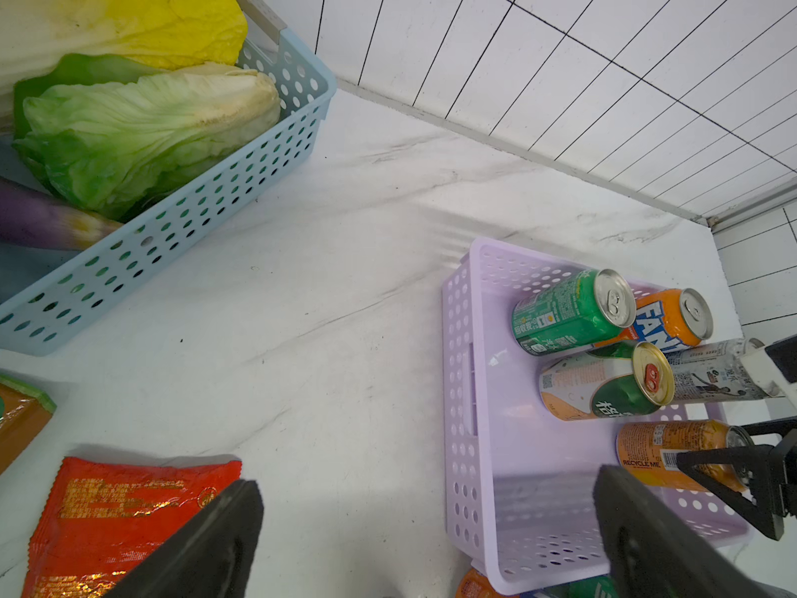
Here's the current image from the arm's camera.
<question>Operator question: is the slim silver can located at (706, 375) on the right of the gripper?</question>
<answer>yes</answer>
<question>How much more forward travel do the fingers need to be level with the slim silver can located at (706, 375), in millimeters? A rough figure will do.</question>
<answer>about 206 mm</answer>
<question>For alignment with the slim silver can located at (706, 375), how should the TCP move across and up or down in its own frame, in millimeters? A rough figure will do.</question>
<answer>right: 299 mm and down: 128 mm</answer>
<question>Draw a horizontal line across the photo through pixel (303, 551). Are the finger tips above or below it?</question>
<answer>above</answer>
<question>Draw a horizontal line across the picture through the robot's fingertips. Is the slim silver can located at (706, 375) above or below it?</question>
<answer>above</answer>
